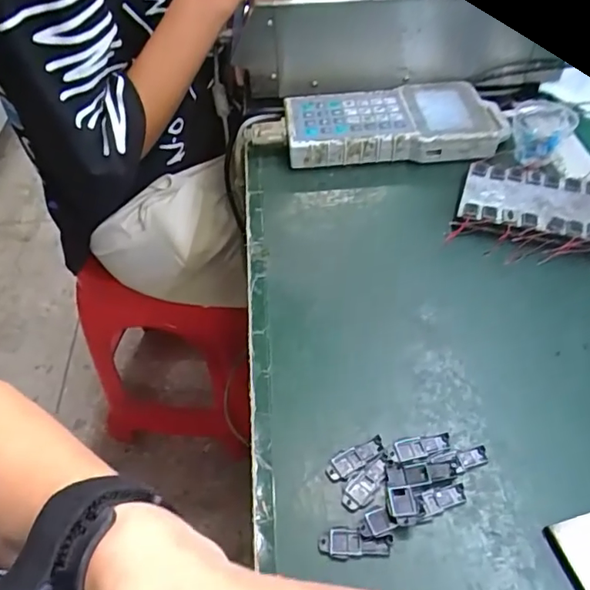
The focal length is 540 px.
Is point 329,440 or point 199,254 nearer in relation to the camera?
point 329,440

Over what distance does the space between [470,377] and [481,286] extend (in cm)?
9.3

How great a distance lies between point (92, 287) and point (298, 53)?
0.495 m

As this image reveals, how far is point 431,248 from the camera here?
1.520 ft

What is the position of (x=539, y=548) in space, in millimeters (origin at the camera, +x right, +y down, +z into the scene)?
(134, 139, 296)

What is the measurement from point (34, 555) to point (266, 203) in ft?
1.198

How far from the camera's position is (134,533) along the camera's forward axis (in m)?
0.203

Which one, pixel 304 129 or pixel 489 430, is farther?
pixel 304 129

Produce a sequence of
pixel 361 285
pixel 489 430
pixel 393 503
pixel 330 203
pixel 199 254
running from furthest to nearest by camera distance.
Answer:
pixel 199 254 > pixel 330 203 > pixel 361 285 > pixel 489 430 > pixel 393 503

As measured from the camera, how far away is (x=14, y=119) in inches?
25.01

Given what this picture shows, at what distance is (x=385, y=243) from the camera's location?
46.4 cm

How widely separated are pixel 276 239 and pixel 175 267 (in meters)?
0.271

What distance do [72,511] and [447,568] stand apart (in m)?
0.199

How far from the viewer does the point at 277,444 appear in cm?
34.2

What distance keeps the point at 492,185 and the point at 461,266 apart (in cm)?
9.1

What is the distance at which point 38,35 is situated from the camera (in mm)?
472

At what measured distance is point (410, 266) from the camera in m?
0.454

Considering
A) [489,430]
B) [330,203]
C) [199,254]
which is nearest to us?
[489,430]

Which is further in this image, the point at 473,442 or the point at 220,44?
the point at 220,44

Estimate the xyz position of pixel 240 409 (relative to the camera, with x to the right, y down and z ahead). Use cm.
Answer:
(-8.6, 18.0, 85.0)

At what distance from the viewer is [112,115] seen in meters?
0.553

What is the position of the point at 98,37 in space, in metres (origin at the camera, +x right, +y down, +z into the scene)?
(-0.186, -0.243, 0.509)

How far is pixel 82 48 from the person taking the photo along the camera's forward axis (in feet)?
1.646
